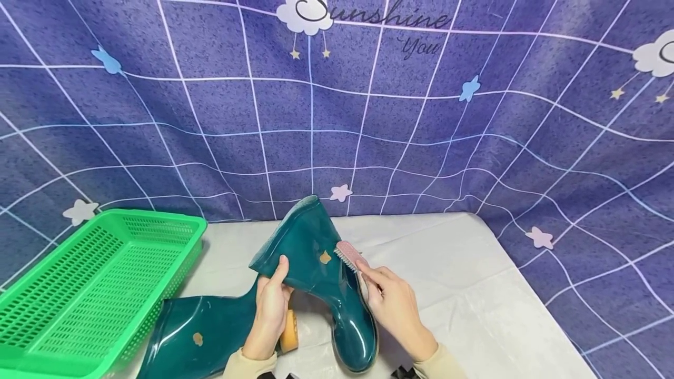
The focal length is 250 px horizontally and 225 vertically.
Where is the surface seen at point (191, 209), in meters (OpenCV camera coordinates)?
(-0.411, 0.062, 0.677)

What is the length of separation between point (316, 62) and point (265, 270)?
0.376 m

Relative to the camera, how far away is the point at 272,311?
0.367 meters

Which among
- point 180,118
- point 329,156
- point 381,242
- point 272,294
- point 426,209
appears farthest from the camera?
point 426,209

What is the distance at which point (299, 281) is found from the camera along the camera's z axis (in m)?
0.438

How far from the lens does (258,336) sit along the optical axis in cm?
35.4

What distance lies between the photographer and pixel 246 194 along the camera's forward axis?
0.617m

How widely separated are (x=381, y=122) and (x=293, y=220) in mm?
265

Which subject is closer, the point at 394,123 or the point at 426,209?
the point at 394,123

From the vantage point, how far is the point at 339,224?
2.406ft

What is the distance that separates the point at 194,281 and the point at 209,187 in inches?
9.58

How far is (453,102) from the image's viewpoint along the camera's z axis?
475mm

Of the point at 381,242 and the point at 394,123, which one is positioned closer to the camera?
the point at 394,123

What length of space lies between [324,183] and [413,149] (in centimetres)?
23.6

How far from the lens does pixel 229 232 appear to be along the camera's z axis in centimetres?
69.1

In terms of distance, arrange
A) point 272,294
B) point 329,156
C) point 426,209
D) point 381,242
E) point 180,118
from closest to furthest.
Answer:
point 272,294 → point 180,118 → point 329,156 → point 381,242 → point 426,209

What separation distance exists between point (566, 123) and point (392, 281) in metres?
0.456

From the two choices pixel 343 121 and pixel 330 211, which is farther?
pixel 330 211

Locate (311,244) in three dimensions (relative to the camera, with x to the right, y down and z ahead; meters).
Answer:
(-0.058, 0.113, 0.464)

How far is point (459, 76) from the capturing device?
43.7 cm

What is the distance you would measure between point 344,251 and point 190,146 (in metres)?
0.396

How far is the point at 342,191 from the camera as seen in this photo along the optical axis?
0.671 metres

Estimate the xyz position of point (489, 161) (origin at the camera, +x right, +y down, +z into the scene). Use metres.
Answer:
(0.377, -0.079, 0.646)
